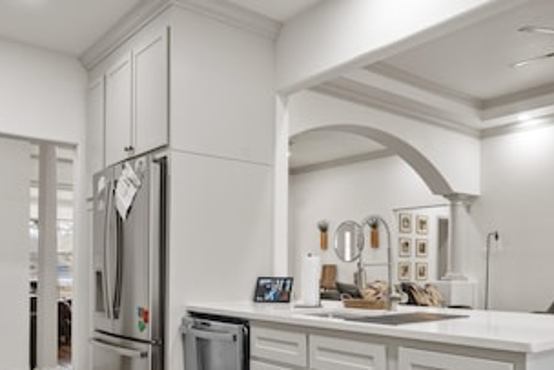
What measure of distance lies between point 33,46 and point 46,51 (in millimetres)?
95

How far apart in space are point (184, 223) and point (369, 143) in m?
4.93

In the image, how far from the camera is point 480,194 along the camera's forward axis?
21.1 ft

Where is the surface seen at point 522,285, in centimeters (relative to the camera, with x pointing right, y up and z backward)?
(275, -113, -596)

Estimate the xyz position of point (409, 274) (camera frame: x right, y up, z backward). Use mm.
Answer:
(1725, -1178, -6979)

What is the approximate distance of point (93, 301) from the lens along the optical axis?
12.3ft

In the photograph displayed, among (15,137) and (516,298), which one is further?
(516,298)

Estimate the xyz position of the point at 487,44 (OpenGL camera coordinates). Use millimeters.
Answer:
(1694, 1098, -4527)

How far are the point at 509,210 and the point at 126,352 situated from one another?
4662 millimetres

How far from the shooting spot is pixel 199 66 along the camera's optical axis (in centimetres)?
345

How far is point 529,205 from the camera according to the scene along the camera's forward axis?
6.01m

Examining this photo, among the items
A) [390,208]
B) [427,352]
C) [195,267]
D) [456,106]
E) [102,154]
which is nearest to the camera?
[427,352]

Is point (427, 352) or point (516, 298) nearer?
point (427, 352)

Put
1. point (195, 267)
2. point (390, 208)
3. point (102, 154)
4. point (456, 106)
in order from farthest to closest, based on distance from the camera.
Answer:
point (390, 208)
point (456, 106)
point (102, 154)
point (195, 267)

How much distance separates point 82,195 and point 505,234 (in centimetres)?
454

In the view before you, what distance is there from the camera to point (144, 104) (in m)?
3.58

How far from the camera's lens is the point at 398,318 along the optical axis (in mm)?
2445

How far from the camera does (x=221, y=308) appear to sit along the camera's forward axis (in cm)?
288

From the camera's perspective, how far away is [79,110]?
4498 millimetres

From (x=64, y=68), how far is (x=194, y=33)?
1538 mm

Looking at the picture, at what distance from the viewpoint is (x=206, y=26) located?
3.53m

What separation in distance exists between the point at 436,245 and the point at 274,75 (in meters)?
3.95

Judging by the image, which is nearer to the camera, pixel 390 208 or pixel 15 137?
pixel 15 137
